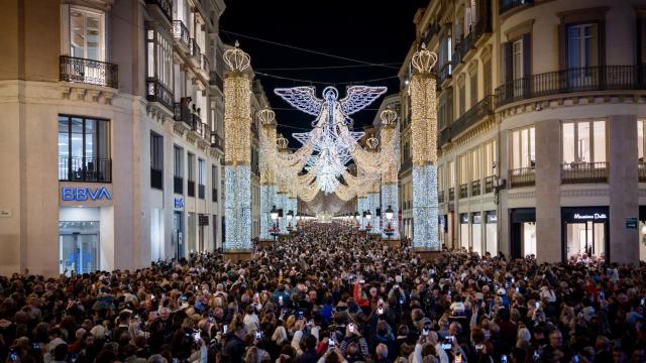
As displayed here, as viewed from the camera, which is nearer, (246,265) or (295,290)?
(295,290)

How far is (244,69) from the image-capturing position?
99.0 ft

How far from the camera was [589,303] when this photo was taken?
1556 cm

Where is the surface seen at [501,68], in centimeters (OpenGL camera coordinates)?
(838, 534, -3291)

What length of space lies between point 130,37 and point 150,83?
7.83 feet

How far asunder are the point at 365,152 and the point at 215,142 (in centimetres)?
1183

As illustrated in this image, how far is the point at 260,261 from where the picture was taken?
29453 mm

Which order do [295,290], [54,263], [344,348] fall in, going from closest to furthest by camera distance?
[344,348]
[295,290]
[54,263]

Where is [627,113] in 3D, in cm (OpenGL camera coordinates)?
(1237, 277, -2844)

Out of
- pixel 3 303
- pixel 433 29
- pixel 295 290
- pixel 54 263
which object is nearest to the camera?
pixel 3 303

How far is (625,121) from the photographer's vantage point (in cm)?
2841

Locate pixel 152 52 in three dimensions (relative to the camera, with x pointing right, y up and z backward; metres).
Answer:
(-7.49, 5.67, -30.81)

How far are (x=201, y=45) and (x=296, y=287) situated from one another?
101 ft

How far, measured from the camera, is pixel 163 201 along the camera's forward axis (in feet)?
112

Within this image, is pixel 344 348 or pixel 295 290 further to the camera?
pixel 295 290

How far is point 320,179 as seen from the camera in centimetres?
6438

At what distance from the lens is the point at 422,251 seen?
31.0 m

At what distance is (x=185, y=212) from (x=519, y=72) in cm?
2002

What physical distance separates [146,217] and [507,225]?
54.1 feet

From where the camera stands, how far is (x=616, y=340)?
12922 millimetres

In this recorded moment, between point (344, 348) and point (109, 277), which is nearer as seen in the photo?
point (344, 348)

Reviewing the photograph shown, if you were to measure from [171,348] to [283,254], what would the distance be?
77.9 ft

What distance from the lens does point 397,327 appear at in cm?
1445
